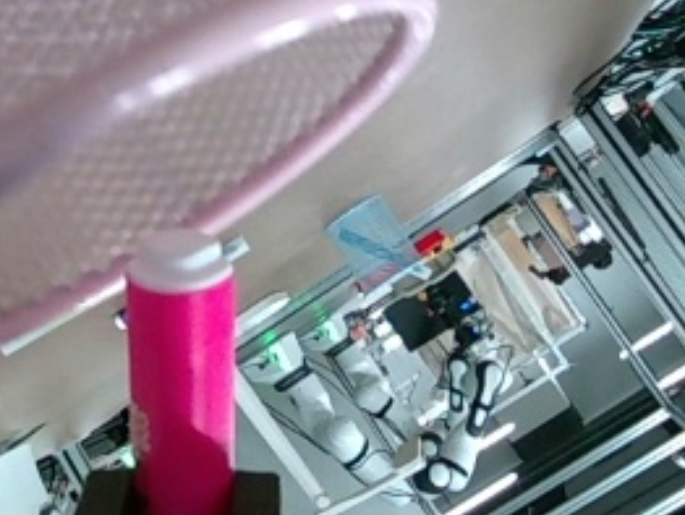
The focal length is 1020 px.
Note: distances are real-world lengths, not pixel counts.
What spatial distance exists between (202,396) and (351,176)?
0.830 meters

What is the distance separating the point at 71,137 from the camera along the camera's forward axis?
3.76 inches

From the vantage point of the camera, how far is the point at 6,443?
1.264m

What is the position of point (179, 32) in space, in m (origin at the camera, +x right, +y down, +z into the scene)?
(-0.016, -0.022, 0.097)

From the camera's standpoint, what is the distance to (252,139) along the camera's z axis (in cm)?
17.3

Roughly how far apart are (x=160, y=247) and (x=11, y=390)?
0.846 metres

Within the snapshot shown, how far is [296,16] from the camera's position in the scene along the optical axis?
0.101 meters

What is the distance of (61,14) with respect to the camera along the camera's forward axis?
101 mm

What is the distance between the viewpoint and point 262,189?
17.5 cm

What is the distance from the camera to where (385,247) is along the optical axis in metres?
1.273

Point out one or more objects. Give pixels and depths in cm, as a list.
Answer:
- marker (179,479): 14.5 cm

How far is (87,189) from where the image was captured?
0.170 meters

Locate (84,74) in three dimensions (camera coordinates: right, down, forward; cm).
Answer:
(-2.5, -1.8, 9.6)
